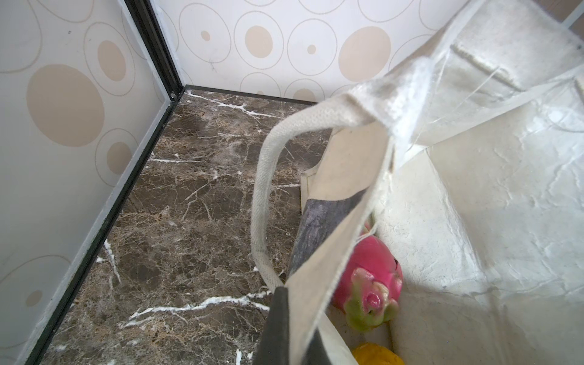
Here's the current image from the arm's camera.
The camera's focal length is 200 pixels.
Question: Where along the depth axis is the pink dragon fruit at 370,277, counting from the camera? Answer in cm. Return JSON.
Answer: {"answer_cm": 22}

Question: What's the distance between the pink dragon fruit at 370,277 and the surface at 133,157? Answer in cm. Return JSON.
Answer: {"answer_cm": 48}

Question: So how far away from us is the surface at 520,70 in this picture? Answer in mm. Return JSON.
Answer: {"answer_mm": 114}

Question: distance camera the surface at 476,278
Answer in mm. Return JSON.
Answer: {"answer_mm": 235}

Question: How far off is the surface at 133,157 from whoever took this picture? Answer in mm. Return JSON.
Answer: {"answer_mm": 423}

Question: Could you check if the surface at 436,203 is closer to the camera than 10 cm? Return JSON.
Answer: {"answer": false}

